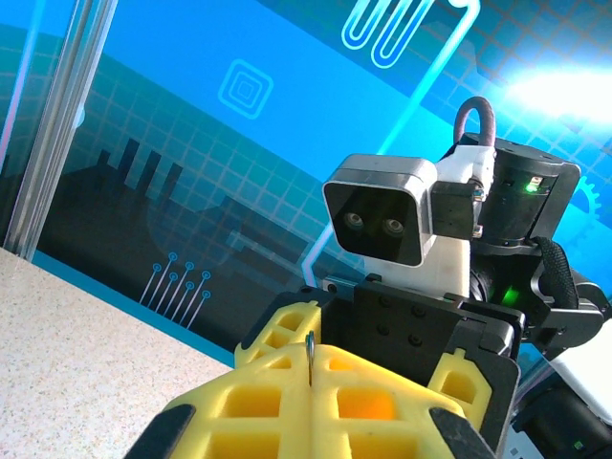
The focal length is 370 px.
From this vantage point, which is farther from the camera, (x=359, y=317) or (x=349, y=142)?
(x=349, y=142)

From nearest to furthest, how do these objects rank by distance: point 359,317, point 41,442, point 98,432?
point 359,317 → point 41,442 → point 98,432

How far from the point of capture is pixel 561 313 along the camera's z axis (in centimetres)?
21.4

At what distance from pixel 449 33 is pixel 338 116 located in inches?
7.95

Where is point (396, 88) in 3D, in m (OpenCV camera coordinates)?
(0.143, -0.222, 0.586)

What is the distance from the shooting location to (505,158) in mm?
190

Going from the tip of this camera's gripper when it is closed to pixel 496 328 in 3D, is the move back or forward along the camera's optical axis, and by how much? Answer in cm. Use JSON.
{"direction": "forward", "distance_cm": 5.0}

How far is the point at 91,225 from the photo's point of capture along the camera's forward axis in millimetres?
717

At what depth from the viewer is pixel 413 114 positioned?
1.959ft

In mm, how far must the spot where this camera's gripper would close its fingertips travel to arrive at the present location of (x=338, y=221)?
78

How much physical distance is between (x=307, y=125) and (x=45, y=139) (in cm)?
45.0

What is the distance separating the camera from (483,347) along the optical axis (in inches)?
5.36

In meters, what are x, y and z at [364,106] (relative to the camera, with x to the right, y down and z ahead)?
(0.095, -0.198, 0.600)

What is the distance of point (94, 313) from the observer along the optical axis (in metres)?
0.678

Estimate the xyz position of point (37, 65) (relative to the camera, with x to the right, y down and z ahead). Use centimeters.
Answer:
(-40.2, -24.5, 55.1)

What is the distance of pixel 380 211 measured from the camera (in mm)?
144

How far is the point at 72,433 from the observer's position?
1.623 feet

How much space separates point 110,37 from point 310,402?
704 mm

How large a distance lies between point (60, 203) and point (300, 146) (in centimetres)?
47.5

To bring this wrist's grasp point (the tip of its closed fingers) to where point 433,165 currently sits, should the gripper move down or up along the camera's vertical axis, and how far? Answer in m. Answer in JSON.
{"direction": "up", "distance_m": 0.058}

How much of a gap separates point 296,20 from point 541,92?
0.393 metres

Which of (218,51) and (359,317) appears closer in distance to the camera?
(359,317)

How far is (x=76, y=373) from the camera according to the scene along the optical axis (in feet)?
1.857

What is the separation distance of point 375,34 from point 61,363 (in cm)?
69.6

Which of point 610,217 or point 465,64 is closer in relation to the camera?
point 465,64

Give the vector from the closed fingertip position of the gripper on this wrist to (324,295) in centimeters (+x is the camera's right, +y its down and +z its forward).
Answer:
(0.8, -0.2, 9.0)

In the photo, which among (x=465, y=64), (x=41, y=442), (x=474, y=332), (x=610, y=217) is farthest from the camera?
(x=610, y=217)
